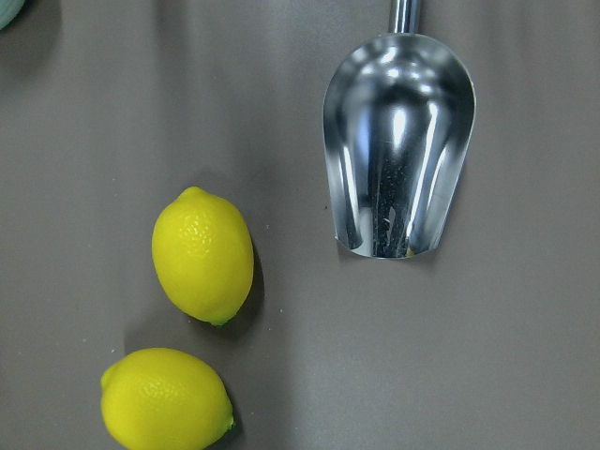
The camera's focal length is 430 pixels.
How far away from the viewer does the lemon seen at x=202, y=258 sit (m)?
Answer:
0.266 m
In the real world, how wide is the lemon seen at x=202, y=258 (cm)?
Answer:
7.0 cm
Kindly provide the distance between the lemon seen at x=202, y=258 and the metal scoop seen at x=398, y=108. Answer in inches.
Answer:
6.1 in
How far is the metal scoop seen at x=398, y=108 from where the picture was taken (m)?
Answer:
0.277 m
